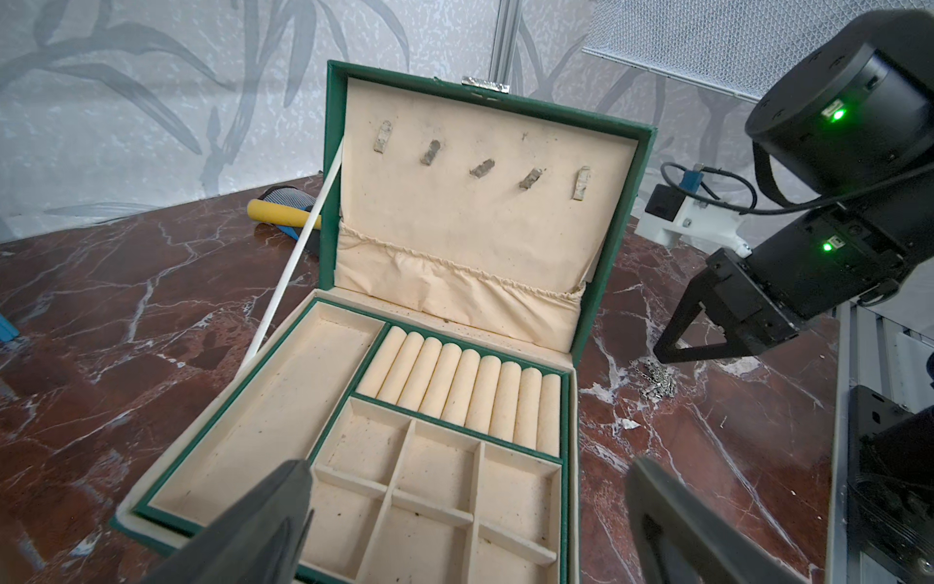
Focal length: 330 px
end effector approach offset of the white strap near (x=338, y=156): 21.7 cm
end effector approach offset of the lid: 19.8 cm
fingertip-to-white strap lateral offset: Left by 10.1 cm
offset from gripper axis to the lid: Right by 0.8 cm; up by 2.0 cm
